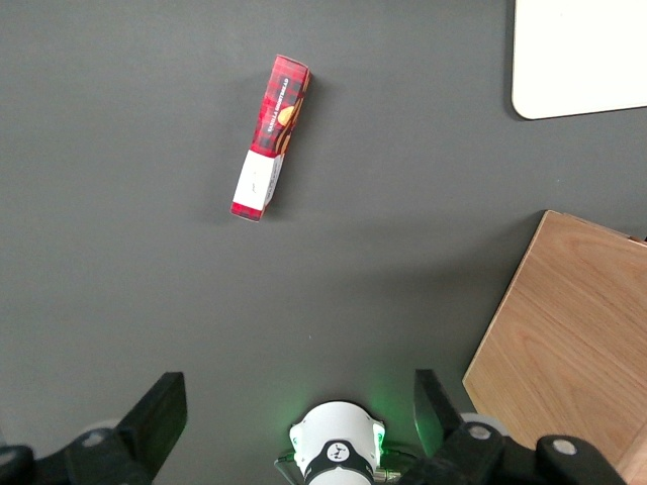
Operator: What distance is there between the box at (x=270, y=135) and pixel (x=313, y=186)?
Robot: about 5.6 in
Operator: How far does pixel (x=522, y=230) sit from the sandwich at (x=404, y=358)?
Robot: I can't answer that: there isn't a sandwich in the photo.
